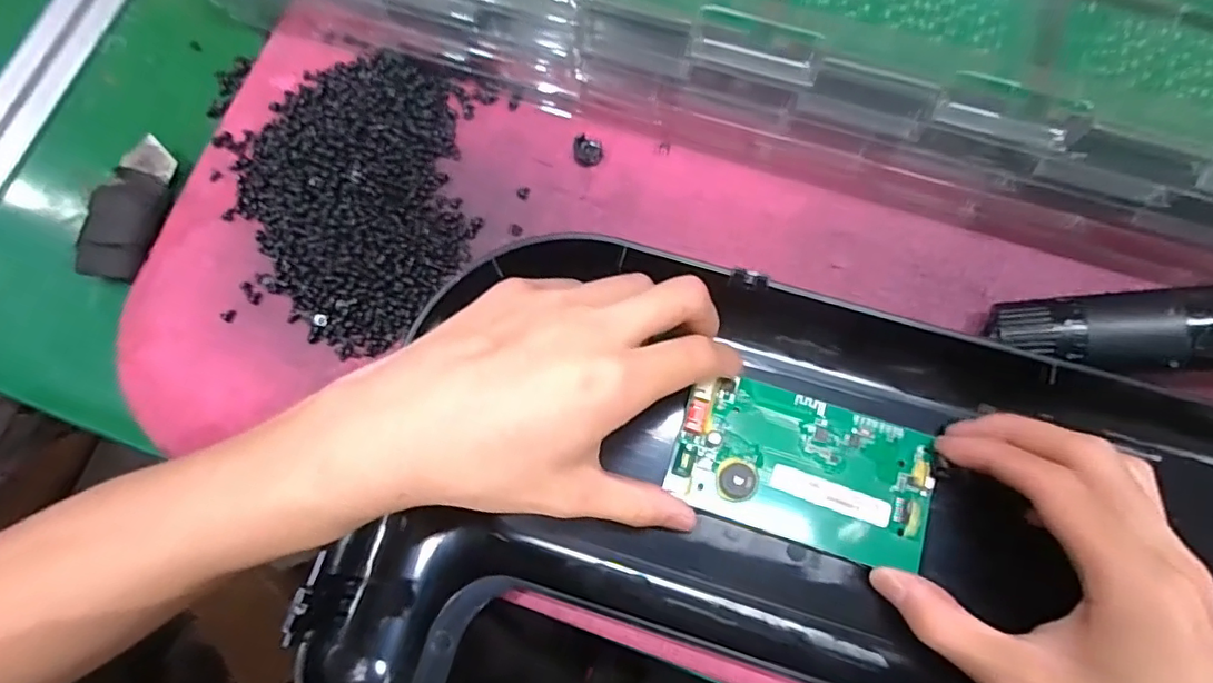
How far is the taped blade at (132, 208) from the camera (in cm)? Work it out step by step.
Edges: (155, 136), (86, 275)
True size: about 7.6 cm
Size in pixels = sqrt((155 - 86)^2 + (275 - 136)^2) = 155 px
Focal length: about 640 px
Distance from the camera = focal length * true size / size in pixels = 640 * 7.6 / 155 = 31.4 cm
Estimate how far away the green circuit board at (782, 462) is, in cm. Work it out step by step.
Edges: (678, 432), (929, 513)
True size: about 11.1 cm
Size in pixels = sqrt((929 - 678)^2 + (513 - 432)^2) = 264 px
Distance from the camera = focal length * true size / size in pixels = 640 * 11.1 / 264 = 26.9 cm
